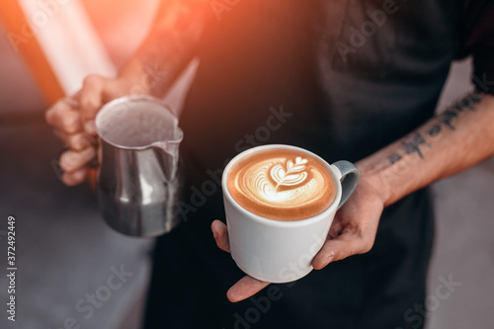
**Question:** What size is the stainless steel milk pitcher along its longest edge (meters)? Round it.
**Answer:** 0.12

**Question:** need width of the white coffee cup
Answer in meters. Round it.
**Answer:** 0.10

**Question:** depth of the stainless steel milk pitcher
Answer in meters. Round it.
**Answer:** 0.54

